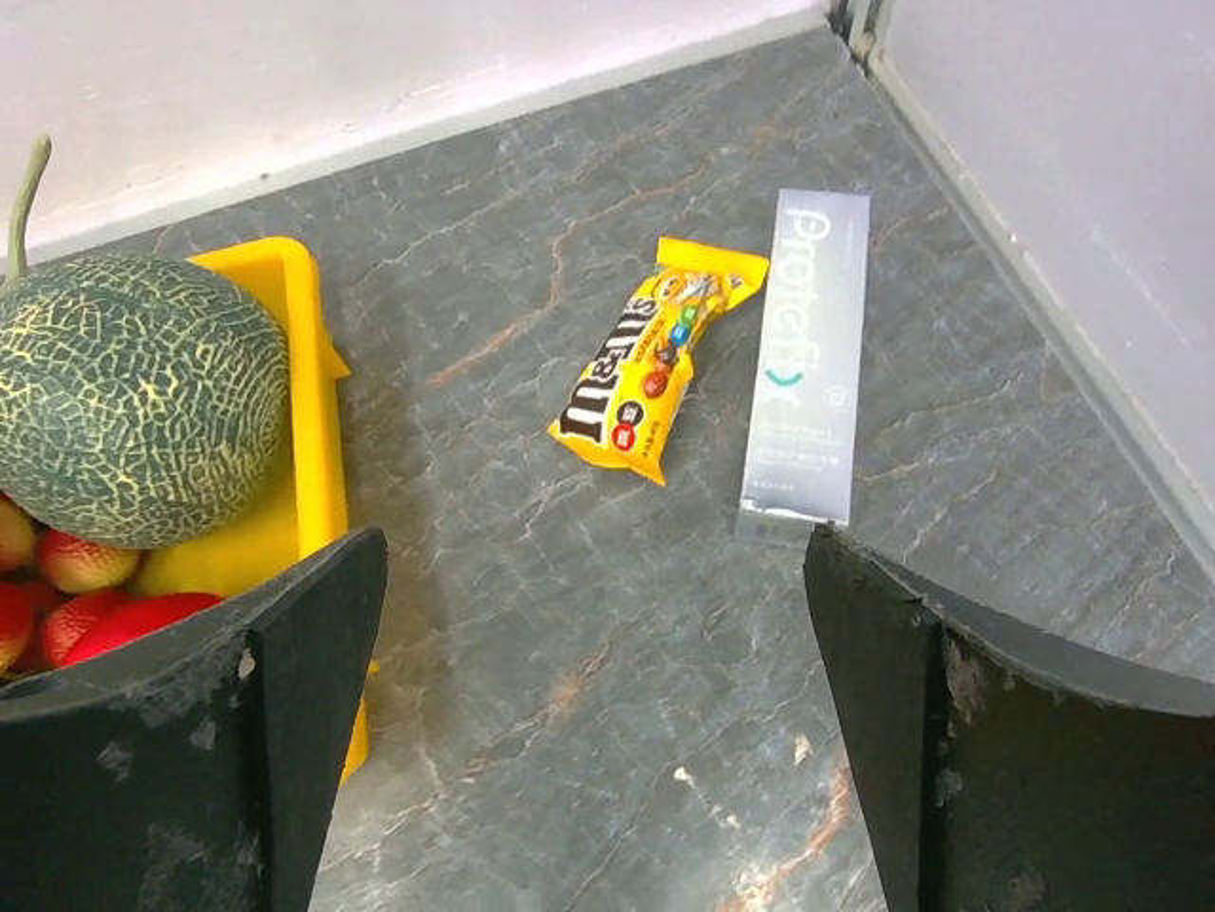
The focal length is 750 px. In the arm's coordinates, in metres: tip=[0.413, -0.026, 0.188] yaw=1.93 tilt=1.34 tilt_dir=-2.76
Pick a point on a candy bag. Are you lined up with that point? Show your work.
Candy bag: at (627, 398)
Where the gripper would land if lowered vertically: (642, 688)
Gap right in the image ≈ 0.000 m
Gap up in the image ≈ 0.116 m
Image right, in the arm's axes = (cos(yaw), sin(yaw)) = (cos(1.93), sin(1.93)) = (-0.352, 0.936)
Image up, in the arm's axes = (-sin(yaw), cos(yaw)) = (-0.936, -0.352)
Move = gap right * image right + gap up * image up = 0.000 * (-0.352, 0.936) + 0.116 * (-0.936, -0.352) = (-0.109, -0.041) m
Target = tip + move = (0.413, -0.026) + (-0.109, -0.041) = (0.304, -0.067) m
Length of the move = sqrt((-0.109)^2 + (-0.041)^2) = 0.116 m
Lined up (within 0.02 m)? 0.116 >= 0.02, so no
